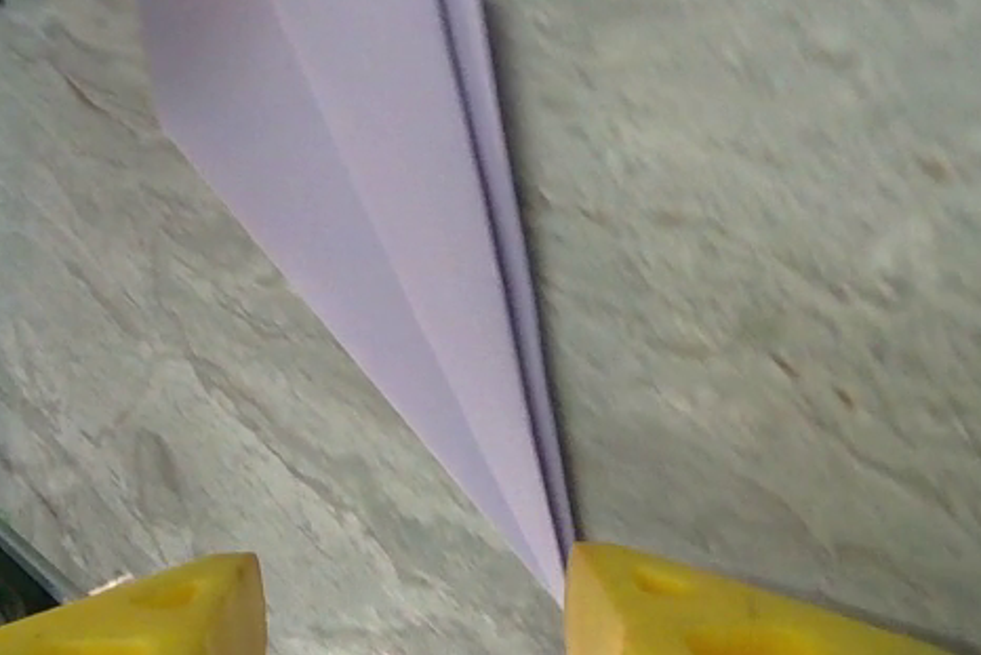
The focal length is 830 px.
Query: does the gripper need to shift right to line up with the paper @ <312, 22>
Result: no
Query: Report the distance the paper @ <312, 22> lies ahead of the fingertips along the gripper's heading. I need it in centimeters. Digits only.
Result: 7.6
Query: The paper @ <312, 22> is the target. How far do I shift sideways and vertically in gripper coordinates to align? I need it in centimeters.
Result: left: 1.7 and up: 5.1
